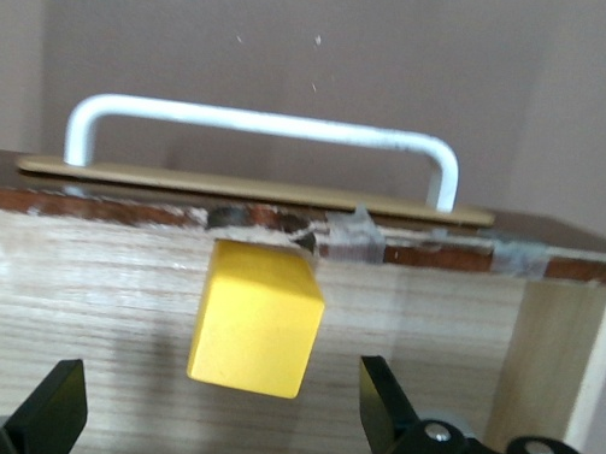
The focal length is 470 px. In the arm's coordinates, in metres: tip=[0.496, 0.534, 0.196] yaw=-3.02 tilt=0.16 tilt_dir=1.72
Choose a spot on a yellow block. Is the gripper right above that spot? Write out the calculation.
Yellow block: at (257, 316)
Going straight down, the gripper lands at: (225, 334)
Offset right in the picture ≈ 0.013 m
Offset up in the picture ≈ 0.007 m
Picture right, in the arm's axes = (cos(yaw), sin(yaw)) = (cos(-3.02), sin(-3.02)) = (-0.993, -0.121)
Picture up, in the arm's axes = (-sin(yaw), cos(yaw)) = (0.121, -0.993)
Move = offset right · picture right + offset up · picture up = 0.013 · (-0.993, -0.121) + 0.007 · (0.121, -0.993) = (-0.012, -0.009) m
New position = tip + move = (0.496, 0.534) + (-0.012, -0.009) = (0.484, 0.525) m
Distance to move = √((-0.012)² + (-0.009)²) = 0.015 m
Lined up (within 0.02 m)? 0.015 < 0.02, so yes
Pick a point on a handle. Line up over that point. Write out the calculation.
Handle: at (263, 129)
Going straight down, the gripper lands at: (225, 334)
Offset right in the picture ≈ 0.016 m
Offset up in the picture ≈ 0.077 m
Picture right, in the arm's axes = (cos(yaw), sin(yaw)) = (cos(-3.02), sin(-3.02)) = (-0.993, -0.121)
Picture up, in the arm's axes = (-sin(yaw), cos(yaw)) = (0.121, -0.993)
Move = offset right · picture right + offset up · picture up = 0.016 · (-0.993, -0.121) + 0.077 · (0.121, -0.993) = (-0.007, -0.078) m
New position = tip + move = (0.496, 0.534) + (-0.007, -0.078) = (0.489, 0.456) m
Distance to move = √((-0.007)² + (-0.078)²) = 0.078 m
Lined up before moving (within 0.02 m)? 0.078 ≥ 0.02, so no
